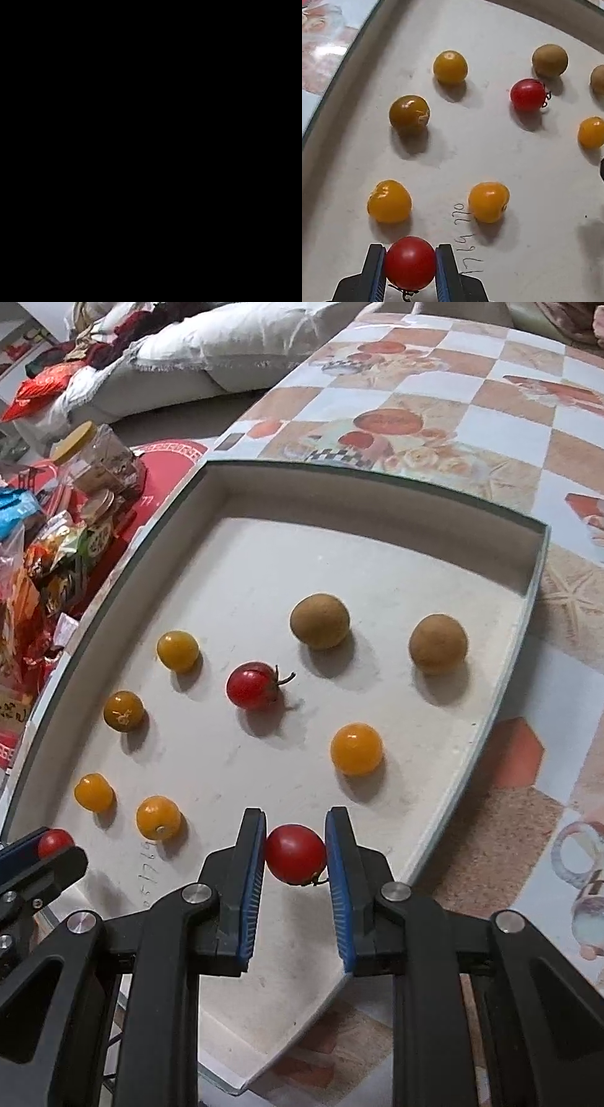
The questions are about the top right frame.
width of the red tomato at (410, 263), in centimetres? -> About 2.2 centimetres across.
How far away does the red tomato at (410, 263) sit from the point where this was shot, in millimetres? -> About 110 millimetres from the camera.
